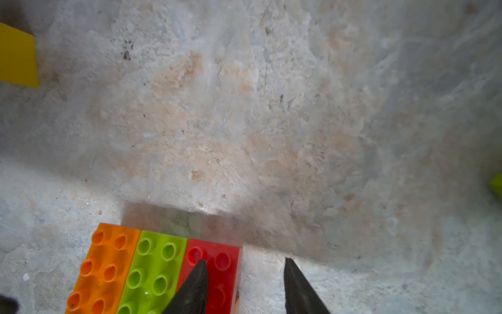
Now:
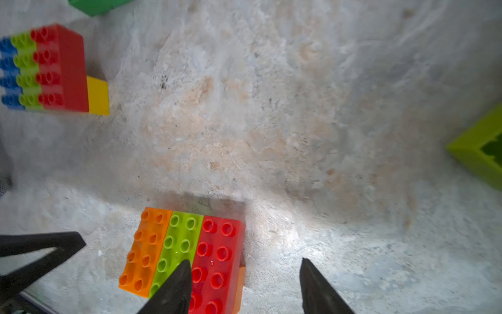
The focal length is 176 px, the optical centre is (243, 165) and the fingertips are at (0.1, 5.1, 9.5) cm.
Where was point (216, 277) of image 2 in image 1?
out of view
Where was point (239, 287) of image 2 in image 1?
out of view
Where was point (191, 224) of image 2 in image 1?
[169, 252]
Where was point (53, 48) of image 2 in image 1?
out of view
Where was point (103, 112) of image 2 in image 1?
[28, 82]
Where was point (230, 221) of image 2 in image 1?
[226, 249]
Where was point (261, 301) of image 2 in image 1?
out of view
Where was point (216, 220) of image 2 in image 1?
[205, 246]
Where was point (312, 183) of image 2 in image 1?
[325, 209]
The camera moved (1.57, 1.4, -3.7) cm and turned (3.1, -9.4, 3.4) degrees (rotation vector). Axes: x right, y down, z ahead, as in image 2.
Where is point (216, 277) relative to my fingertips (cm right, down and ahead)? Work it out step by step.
Same point in image 1: out of view, so can't triangulate
Estimated depth ~ 12.2 cm
Right of the camera ~ -1.9 cm
Down from the camera ~ 7.2 cm
From the fingertips = (right, down, depth) - fingertips = (-1.9, 7.2, 12.2) - (0.1, 5.1, 9.5) = (-2.0, 2.1, 2.7) cm
Would closing now pinch that exact spot? no
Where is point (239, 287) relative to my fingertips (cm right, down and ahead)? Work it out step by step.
Same point in image 1: out of view, so can't triangulate
Estimated depth ~ 14.9 cm
Right of the camera ~ -0.3 cm
Down from the camera ~ 9.6 cm
From the fingertips = (right, down, depth) - fingertips = (-0.3, 9.6, 14.9) - (0.1, 5.1, 9.5) = (-0.4, 4.5, 5.4) cm
Would closing now pinch that exact spot? no
